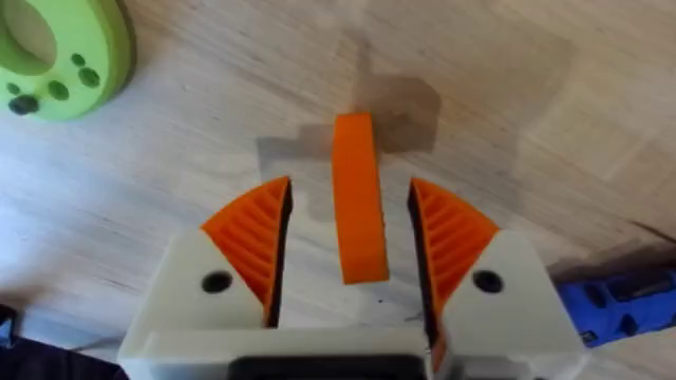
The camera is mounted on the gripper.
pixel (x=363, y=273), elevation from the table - 4 in
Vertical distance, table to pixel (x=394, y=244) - 0 in
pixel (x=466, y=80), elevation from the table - 0 in
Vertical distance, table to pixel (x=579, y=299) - 1 in
